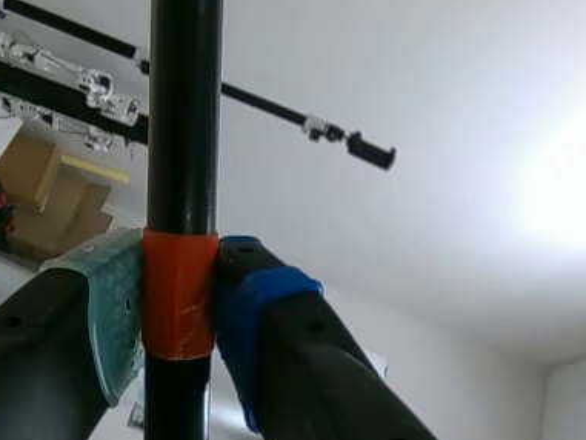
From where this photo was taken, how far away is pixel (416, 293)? 240.2 cm
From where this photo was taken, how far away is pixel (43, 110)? 180.6 cm
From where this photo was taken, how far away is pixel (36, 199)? 204.0 cm
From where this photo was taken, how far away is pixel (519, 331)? 240.7 cm
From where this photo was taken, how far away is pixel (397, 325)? 257.0 cm
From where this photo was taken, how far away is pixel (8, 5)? 90.0 cm
